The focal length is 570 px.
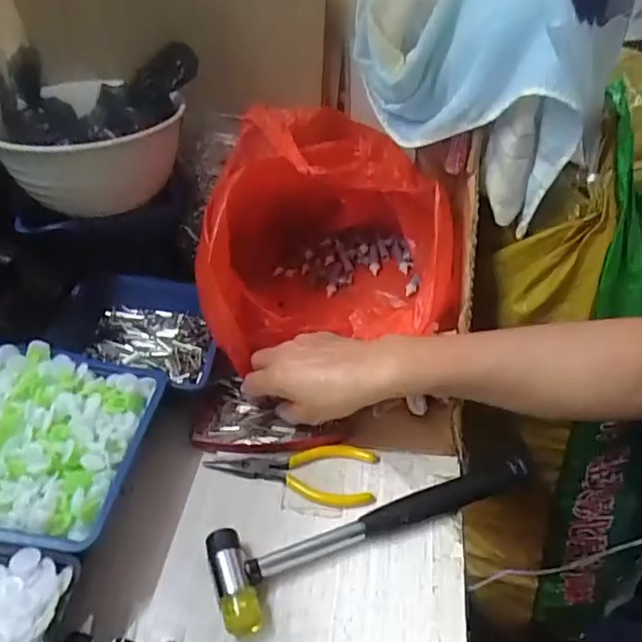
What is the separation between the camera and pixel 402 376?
0.388 m

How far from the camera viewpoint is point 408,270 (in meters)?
0.590

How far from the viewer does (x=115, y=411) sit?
0.409m

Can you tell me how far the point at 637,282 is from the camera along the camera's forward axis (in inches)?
17.69

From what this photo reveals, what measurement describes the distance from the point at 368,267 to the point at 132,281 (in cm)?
23.8

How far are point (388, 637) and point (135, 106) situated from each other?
450 millimetres

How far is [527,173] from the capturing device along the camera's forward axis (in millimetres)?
447

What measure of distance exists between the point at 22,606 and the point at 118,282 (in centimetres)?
28.7

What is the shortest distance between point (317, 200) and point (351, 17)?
16.8cm

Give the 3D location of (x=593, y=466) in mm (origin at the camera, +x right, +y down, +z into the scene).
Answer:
(268, 143, 563)

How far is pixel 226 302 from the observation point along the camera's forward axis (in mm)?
452

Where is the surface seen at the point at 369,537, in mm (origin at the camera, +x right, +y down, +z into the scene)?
(32, 146, 386)

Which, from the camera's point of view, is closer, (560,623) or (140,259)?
(140,259)

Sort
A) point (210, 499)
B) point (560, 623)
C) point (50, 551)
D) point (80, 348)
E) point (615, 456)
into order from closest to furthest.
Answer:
point (50, 551) → point (210, 499) → point (80, 348) → point (615, 456) → point (560, 623)

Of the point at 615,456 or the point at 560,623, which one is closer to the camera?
the point at 615,456

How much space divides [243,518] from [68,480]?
121 mm

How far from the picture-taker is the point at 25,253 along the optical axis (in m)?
0.473

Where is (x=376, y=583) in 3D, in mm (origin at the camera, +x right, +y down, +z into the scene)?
(36, 170, 369)

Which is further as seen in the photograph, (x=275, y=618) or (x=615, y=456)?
(x=615, y=456)

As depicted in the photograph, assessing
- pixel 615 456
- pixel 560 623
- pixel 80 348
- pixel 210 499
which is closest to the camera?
pixel 210 499

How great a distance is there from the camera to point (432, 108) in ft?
1.546

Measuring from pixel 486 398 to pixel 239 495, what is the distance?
19.2cm

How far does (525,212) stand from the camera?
0.464 m
